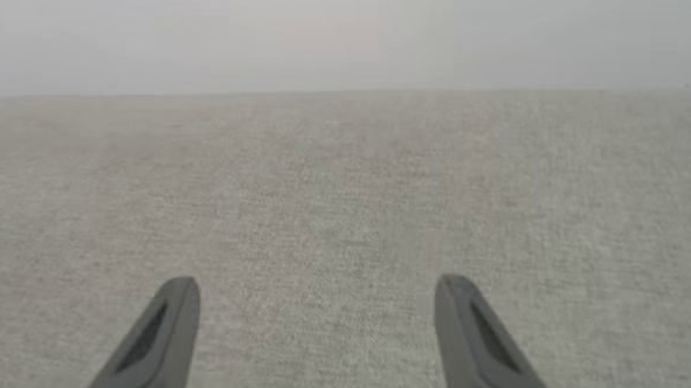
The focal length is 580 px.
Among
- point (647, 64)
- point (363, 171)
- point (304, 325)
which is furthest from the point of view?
point (647, 64)

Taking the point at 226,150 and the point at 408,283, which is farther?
the point at 226,150

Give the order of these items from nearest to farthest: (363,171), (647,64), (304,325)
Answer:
(304,325)
(363,171)
(647,64)

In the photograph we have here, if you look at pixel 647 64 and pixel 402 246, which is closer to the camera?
pixel 402 246

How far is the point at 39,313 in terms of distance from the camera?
18.0 cm

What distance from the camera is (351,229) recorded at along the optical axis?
0.202 metres

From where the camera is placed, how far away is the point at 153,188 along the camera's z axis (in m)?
0.235

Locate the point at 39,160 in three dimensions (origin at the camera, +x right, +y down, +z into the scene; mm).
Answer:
(-148, -16, 268)

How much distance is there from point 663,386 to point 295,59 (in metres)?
0.404

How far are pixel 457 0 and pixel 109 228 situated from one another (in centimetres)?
33.2

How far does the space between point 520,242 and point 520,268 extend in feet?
0.040

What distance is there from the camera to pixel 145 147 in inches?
10.59

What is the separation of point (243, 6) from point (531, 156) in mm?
322

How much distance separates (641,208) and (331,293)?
10.9 cm

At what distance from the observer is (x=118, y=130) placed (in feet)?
0.948

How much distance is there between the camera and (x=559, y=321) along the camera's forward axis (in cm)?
16.3

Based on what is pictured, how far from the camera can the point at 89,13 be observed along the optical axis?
0.498 metres

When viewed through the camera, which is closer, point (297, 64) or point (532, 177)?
point (532, 177)

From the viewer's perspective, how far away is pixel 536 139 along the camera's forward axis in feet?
0.797

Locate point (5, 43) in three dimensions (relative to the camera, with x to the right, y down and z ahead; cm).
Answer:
(-32.9, -14.5, 53.0)

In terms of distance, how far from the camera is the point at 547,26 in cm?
44.7

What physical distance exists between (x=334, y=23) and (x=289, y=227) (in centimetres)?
30.6

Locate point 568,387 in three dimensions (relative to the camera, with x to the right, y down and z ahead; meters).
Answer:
(0.055, 0.048, 0.147)
